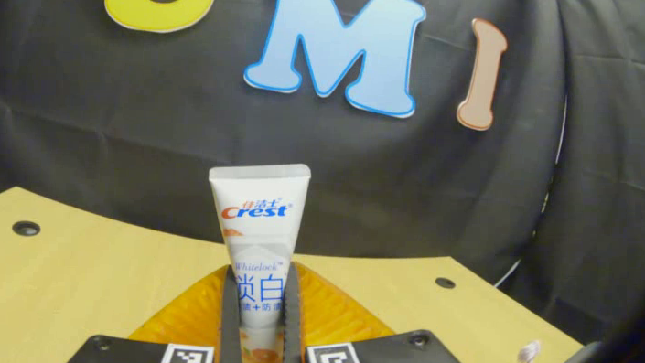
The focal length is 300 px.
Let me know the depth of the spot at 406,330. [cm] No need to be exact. 43 centimeters.
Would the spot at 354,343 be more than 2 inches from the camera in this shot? Yes.
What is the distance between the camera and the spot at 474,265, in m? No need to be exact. 0.83 meters.
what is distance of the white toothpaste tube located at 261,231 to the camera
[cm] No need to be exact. 10 centimeters.
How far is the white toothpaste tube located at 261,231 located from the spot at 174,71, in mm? 518 millimeters.
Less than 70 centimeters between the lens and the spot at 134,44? Yes.
